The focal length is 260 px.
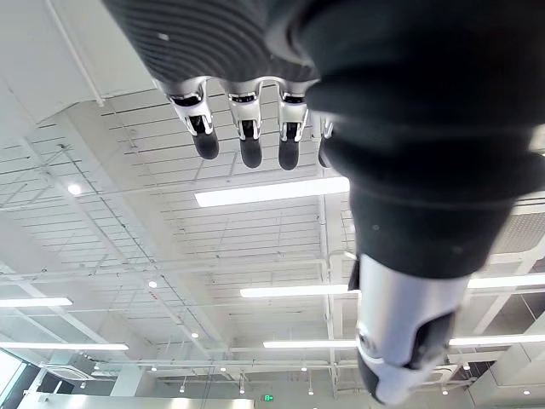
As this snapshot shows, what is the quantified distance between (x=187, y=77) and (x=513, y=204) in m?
0.094

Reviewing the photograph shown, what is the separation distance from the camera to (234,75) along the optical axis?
0.090 metres

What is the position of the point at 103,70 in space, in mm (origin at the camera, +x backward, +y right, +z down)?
(-1868, -1277, -1021)

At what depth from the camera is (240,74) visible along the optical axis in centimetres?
8.9

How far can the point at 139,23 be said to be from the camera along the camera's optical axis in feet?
0.224

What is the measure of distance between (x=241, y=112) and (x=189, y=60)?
0.064m

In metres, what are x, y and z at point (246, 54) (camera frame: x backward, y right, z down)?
(-0.080, -0.010, -0.048)

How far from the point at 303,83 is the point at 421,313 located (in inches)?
3.97

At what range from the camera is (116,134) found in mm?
2616

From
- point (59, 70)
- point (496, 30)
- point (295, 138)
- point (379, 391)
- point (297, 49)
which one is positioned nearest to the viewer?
point (496, 30)

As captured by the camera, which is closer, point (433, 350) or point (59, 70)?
point (433, 350)

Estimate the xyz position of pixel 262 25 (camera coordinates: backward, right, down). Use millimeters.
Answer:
(-64, -4, -46)

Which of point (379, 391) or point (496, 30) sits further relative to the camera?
point (379, 391)

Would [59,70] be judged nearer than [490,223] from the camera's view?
No

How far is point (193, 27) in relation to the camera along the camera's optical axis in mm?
68

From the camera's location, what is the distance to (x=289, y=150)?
0.568 feet

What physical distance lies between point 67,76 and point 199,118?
95.18 inches

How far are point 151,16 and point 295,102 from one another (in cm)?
8.9

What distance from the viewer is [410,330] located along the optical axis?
2.50 inches

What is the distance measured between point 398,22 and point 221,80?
77 millimetres

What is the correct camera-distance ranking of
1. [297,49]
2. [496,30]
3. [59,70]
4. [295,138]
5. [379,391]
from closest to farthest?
1. [496,30]
2. [297,49]
3. [379,391]
4. [295,138]
5. [59,70]

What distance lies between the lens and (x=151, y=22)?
0.068m

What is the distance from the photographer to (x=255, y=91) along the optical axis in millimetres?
127
